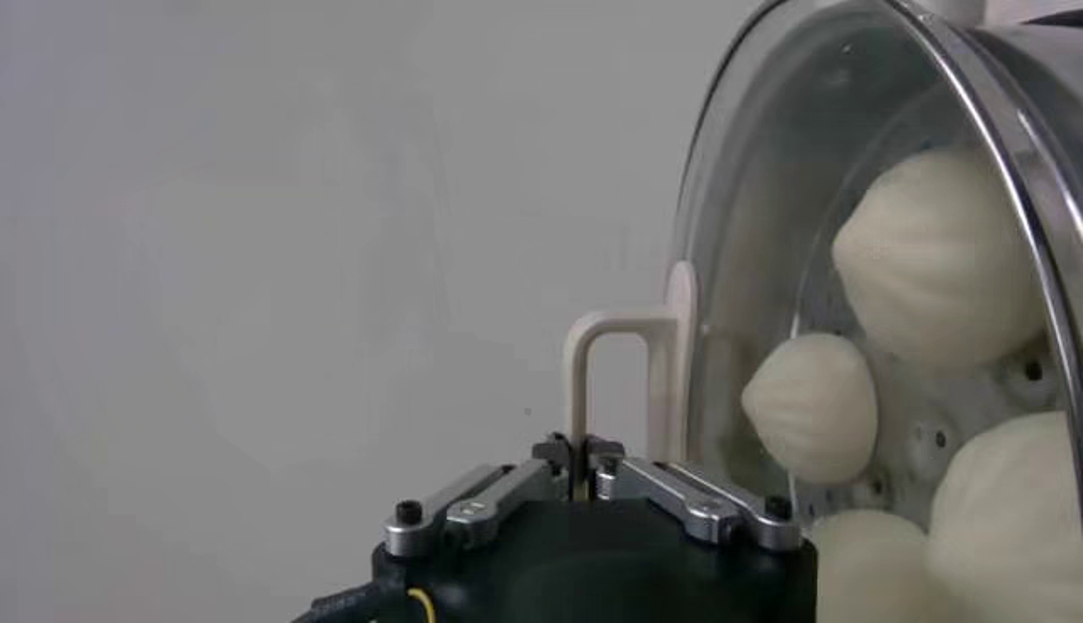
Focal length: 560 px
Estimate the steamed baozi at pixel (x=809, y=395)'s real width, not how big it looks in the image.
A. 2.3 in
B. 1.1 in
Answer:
A
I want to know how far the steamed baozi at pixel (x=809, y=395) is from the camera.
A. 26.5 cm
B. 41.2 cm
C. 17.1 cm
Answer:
A
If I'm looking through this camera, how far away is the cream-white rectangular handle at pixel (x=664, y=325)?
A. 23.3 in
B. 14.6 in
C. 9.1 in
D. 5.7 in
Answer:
C
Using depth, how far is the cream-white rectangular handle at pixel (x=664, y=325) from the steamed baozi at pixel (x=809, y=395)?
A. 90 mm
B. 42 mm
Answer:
A
